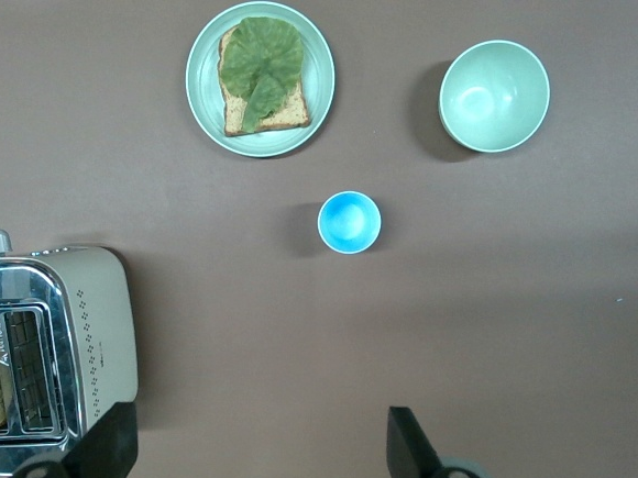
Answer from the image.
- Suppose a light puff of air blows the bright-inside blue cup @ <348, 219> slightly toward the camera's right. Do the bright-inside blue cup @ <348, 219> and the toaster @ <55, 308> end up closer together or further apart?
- further apart
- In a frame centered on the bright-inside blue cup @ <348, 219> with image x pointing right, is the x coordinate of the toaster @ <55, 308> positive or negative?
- negative
